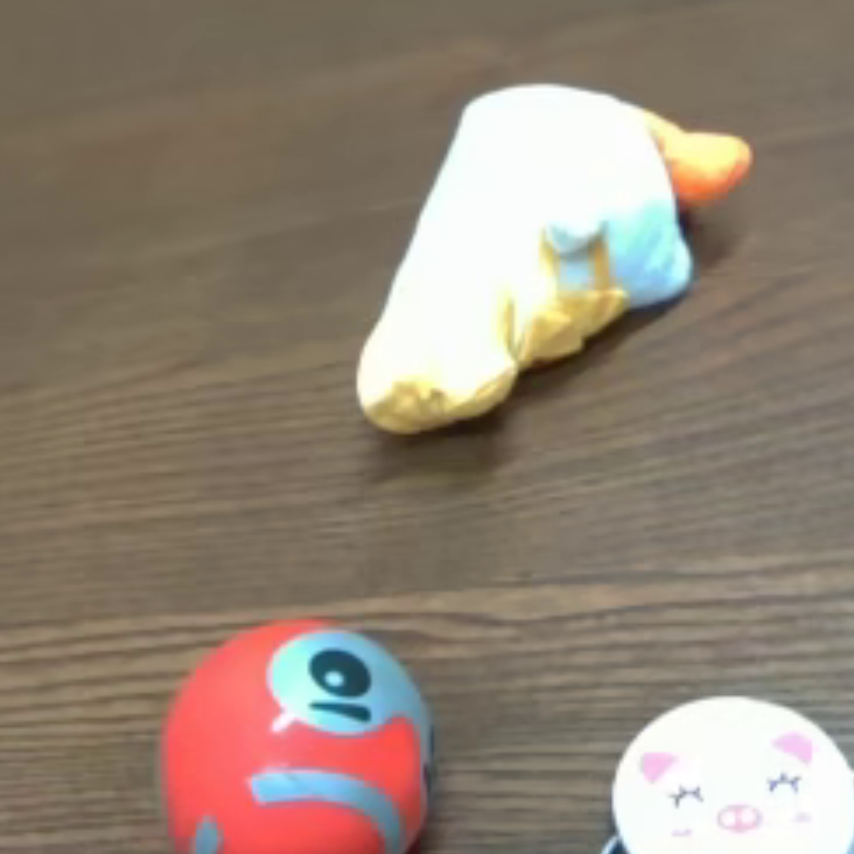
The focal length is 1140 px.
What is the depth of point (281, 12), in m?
0.599
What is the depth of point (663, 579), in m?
0.298
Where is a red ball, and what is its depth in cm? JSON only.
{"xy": [299, 733], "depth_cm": 22.1}
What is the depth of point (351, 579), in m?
0.323
